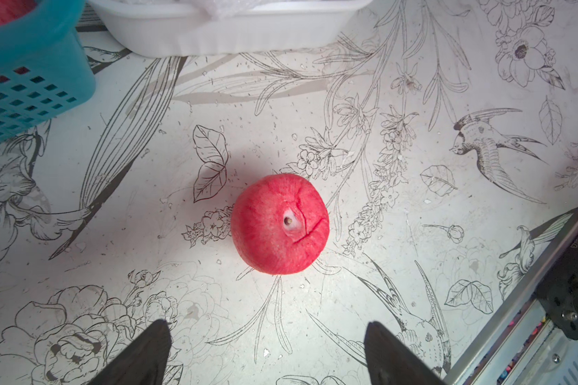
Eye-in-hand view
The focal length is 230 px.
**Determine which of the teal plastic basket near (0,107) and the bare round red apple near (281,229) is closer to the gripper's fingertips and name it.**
the bare round red apple

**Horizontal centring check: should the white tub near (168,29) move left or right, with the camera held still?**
right

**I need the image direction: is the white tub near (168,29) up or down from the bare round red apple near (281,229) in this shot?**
up

